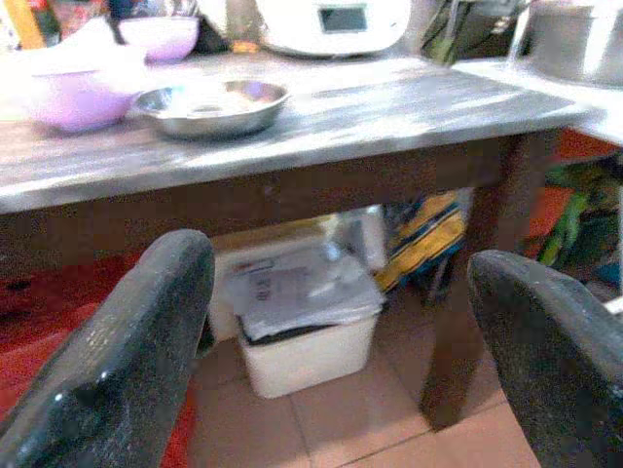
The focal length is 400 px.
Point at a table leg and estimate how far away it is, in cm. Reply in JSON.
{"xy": [500, 207], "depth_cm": 54.5}
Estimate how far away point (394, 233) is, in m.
0.974
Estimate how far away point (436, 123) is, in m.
0.421
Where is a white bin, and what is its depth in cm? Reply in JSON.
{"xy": [293, 365], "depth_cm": 91.3}
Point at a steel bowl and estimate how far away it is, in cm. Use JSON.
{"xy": [212, 117], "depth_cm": 35.1}
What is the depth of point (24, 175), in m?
0.322
